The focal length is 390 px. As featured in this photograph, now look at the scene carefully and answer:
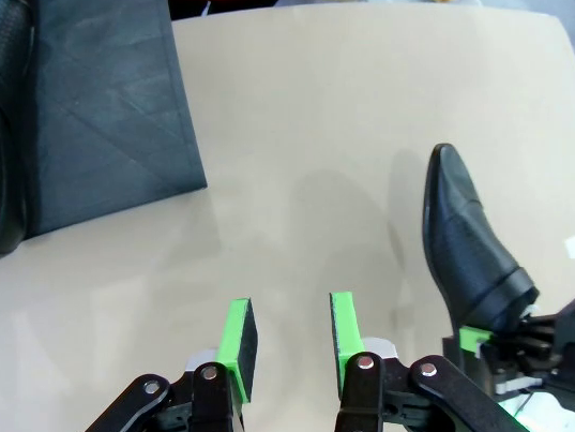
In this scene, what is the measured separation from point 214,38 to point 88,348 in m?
0.37

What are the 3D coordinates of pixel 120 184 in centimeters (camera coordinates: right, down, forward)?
(-14.6, -2.7, 31.9)

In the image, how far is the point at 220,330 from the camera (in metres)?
0.40

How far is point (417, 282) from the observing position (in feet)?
1.49

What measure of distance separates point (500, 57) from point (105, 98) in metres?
0.56

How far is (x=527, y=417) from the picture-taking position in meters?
0.60

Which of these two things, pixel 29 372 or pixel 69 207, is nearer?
pixel 69 207

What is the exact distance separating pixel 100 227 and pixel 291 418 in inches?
11.84

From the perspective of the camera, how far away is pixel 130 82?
305 mm

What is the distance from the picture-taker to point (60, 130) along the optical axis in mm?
295

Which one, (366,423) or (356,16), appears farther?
(356,16)

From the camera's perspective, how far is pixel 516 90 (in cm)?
51.6

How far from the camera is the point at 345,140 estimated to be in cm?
44.1

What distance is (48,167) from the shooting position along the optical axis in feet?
0.97

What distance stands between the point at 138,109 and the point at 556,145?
619mm

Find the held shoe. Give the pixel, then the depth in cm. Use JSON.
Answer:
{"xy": [471, 249], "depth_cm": 33.2}

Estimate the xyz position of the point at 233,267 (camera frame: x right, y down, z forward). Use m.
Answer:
(-0.056, 0.054, 0.404)

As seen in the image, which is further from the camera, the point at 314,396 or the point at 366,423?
the point at 314,396
